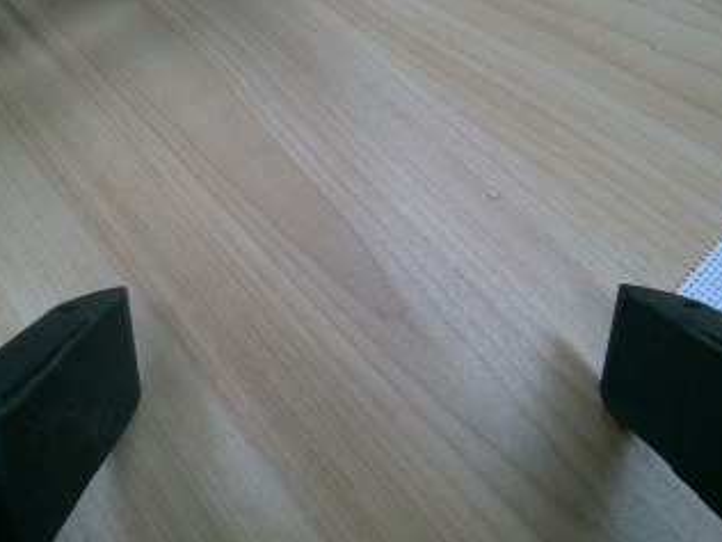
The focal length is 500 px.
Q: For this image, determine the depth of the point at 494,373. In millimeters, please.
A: That's 103 mm.
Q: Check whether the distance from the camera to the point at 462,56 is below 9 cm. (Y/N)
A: N
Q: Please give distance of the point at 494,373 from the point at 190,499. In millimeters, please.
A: roughly 64 mm
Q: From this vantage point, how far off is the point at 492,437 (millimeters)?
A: The camera is 98 mm from the point at 492,437.
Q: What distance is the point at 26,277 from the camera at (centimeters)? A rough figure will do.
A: It's 11 cm away.
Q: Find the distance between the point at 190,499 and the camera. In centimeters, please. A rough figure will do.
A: Approximately 9 cm.
